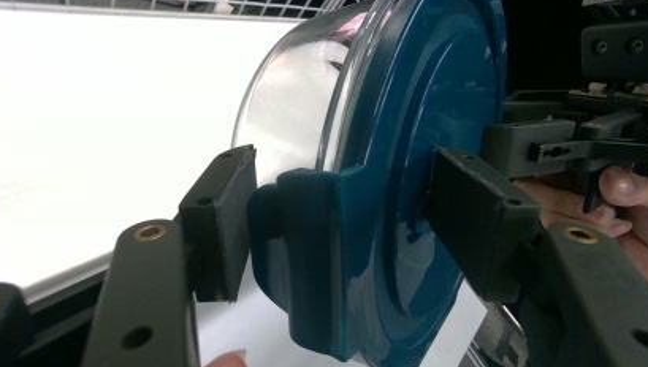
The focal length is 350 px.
> Which has the larger distance to the camera, the spot at pixel (396, 314) or the teal latch at (303, 252)?
Options: the spot at pixel (396, 314) | the teal latch at (303, 252)
the spot at pixel (396, 314)
> Estimate how far from the lens the spot at pixel (225, 174) is.
Options: 3.6 inches | 5.7 inches
3.6 inches
> What's the depth of the spot at pixel (87, 100) in this frame?
Options: 14.6 inches | 68.1 inches | 31.6 inches
14.6 inches
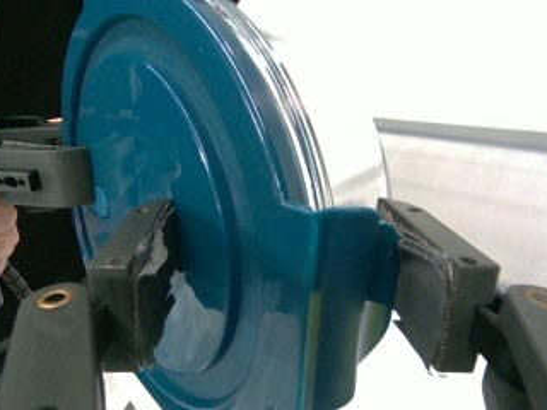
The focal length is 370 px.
> Estimate how far from the lens the latch at (334, 282) is.
Options: 2.7 inches | 6.0 inches | 4.0 inches
2.7 inches
> What's the depth of the spot at pixel (188, 156) in this frame?
Options: 16.0 inches | 1.6 inches | 3.4 inches | 7.4 inches
3.4 inches
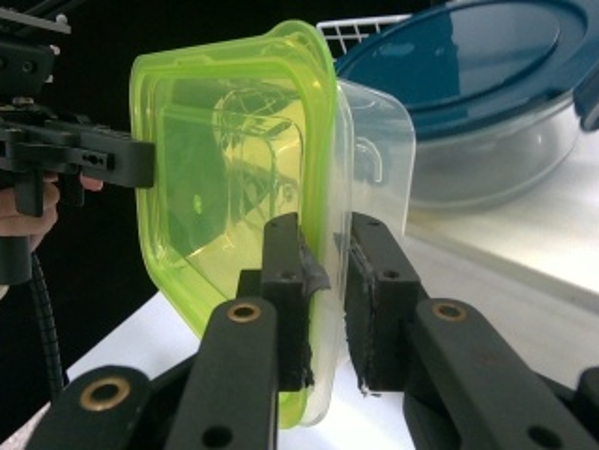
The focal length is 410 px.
> Estimate how far from the lens the spot at pixel (476, 98) is.
Options: 7.4 inches | 2.1 inches | 4.0 inches | 13.8 inches
7.4 inches
> What's the depth of the spot at pixel (575, 57) in this frame?
Options: 10.7 inches | 3.0 inches | 7.0 inches | 4.6 inches
7.0 inches
